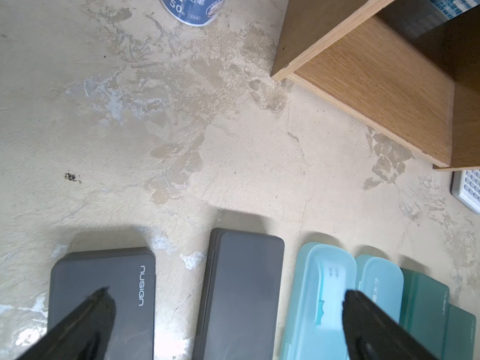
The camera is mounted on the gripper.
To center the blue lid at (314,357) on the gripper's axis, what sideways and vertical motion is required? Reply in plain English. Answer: Shift 8.4 cm right and 18.2 cm down.
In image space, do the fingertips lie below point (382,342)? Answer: No.
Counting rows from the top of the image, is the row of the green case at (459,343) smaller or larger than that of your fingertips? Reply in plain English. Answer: The row number is larger for the green case at (459,343).
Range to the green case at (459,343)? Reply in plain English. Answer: Estimated at 32.4 cm.
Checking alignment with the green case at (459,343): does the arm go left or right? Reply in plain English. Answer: That's right.
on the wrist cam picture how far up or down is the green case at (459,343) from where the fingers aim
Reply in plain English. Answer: It's 25.8 cm down.
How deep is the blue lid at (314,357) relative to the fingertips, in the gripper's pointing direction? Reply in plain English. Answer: Still 7.1 cm.
